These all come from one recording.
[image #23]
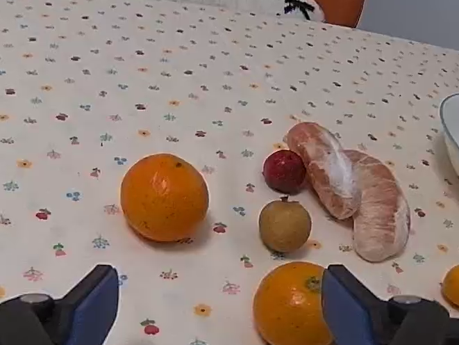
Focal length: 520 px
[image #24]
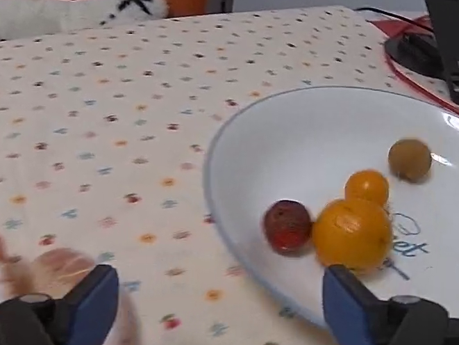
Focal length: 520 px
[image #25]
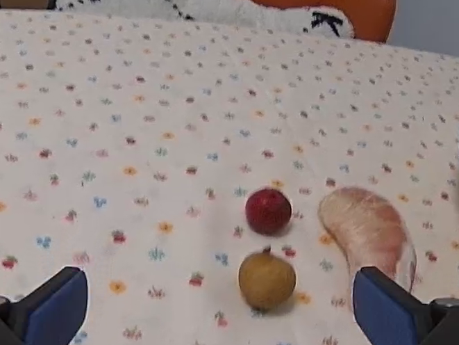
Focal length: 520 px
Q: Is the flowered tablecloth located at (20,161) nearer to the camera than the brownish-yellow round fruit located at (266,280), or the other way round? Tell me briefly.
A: Looks like the brownish-yellow round fruit.
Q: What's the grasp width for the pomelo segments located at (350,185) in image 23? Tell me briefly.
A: About 2.7 centimeters.
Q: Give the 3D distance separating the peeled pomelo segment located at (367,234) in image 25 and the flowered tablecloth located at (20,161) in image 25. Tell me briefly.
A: They're about 20.0 centimeters apart.
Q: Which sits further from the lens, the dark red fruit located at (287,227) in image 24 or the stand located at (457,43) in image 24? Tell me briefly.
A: The stand, I'd say.
